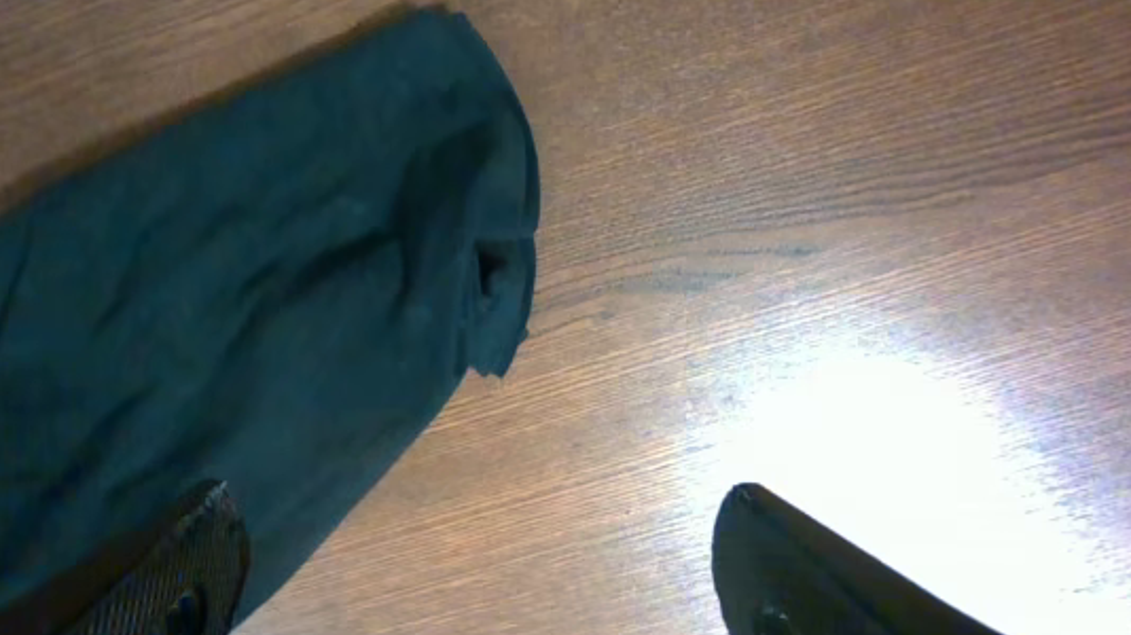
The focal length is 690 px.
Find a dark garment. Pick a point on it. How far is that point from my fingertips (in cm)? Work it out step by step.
Where the fingertips would meet: pixel (475, 519), depth ≈ 9.5 cm
Dark garment: pixel (221, 318), depth ≈ 31.3 cm
Ahead = object depth - fingertip depth = 31.3 - 9.5 = 21.8 cm
Right of the fingertips ≈ -11.6 cm
Down from the fingertips ≈ -1.1 cm
Straight-line distance = √(ahead² + right² + down²) = √(21.8² + (-11.6)² + (-1.1)²) = 24.7 cm
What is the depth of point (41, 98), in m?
0.31
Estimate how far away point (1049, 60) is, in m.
0.30
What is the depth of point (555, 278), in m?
0.31
